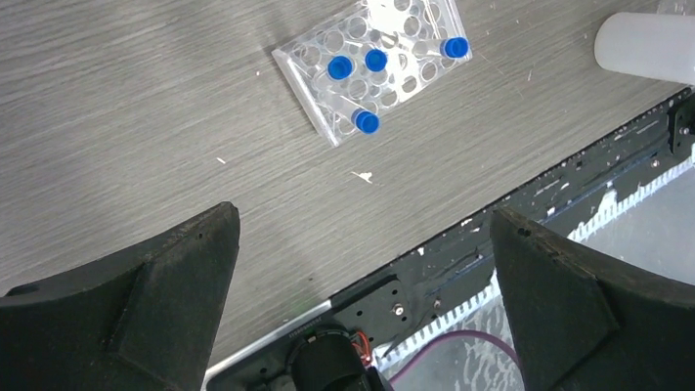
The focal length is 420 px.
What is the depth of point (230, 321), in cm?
36.0
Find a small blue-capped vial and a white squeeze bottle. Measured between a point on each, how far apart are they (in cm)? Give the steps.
Small blue-capped vial: pixel (340, 67), depth ≈ 23.8 cm
White squeeze bottle: pixel (673, 48), depth ≈ 36.8 cm
Offset across the image ≈ 28.8 cm
Depth offset = 36.8 − 23.8 = 13.0 cm
Total distance = √(offset across the image² + depth offset²) = √(28.8² + 13.0²) = 31.6 cm
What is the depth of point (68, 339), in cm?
6.5
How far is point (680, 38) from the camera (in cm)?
36.4
